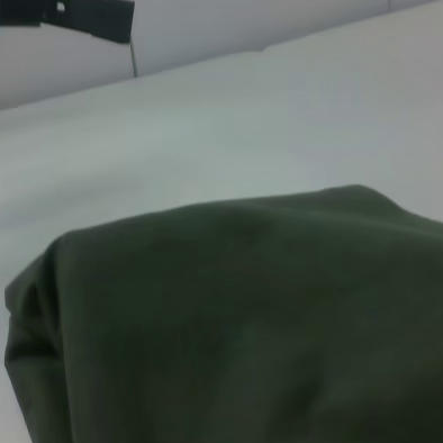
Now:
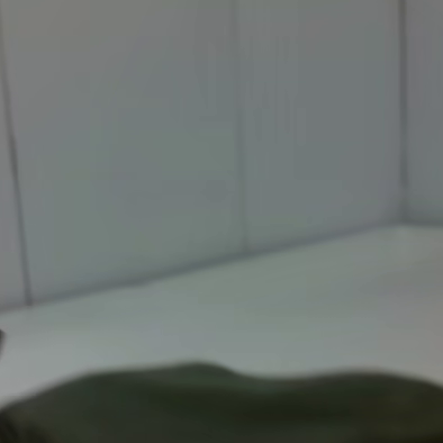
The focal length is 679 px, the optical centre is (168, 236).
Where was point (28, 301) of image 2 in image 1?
[135, 74]
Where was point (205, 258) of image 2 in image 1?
[337, 12]
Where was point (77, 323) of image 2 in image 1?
[182, 94]
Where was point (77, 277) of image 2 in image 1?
[186, 40]
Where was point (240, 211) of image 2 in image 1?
out of view
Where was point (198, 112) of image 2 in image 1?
out of view
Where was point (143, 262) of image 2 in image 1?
[262, 20]
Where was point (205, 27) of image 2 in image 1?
out of view
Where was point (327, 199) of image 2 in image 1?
out of view
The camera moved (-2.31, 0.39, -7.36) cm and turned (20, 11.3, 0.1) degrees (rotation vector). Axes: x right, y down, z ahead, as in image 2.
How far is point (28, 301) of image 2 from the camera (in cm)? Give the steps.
In image 1: (135, 74)
Lens distortion: small
Corrected for the turn = (135, 74) rotated by (-20, -11.3, -0.1) degrees = (-2, 314)
Shift in x = -2 − 28 = -30 px
Pixels from centre = -2 − 168 = -170 px
Depth = (focal length × move right − pixels from centre × move ahead) ÷ shift = (679 × (-2.31) − (-170) × (-7.36)) ÷ (-30) = (-1568.49 − 1251.2) ÷ (-30) = -2819.69 ÷ (-30) = 94.0 cm
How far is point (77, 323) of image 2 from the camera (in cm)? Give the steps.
In image 1: (182, 94)
Lens distortion: small
Corrected for the turn = (182, 94) rotated by (-20, -11.3, -0.1) degrees = (46, 334)
Shift in x = 46 − 77 = -31 px
Pixels from centre = 46 − 168 = -122 px
Depth = (focal length × move right − pixels from centre × move ahead) ÷ shift = (679 × (-2.31) − (-122) × (-7.36)) ÷ (-31) = (-1568.49 − 897.92) ÷ (-31) = -2466.41 ÷ (-31) = 79.6 cm
